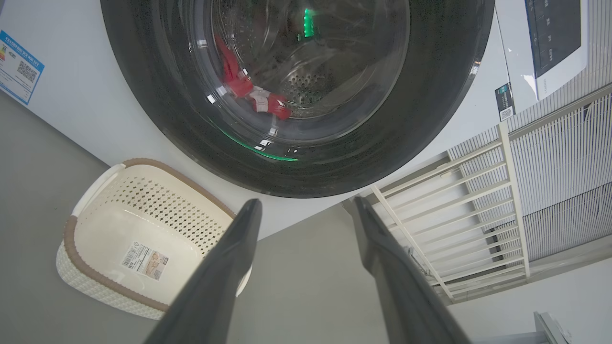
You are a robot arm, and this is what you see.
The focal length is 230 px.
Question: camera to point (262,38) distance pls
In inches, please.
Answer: ~15.4in

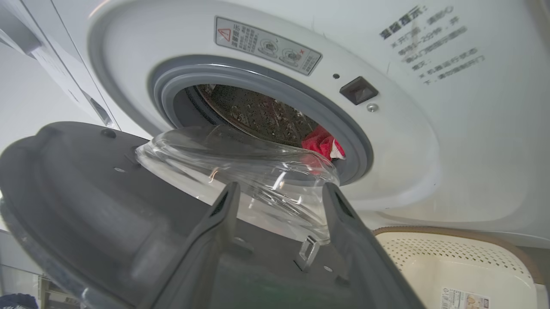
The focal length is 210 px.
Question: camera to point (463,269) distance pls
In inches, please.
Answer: ~16.3in

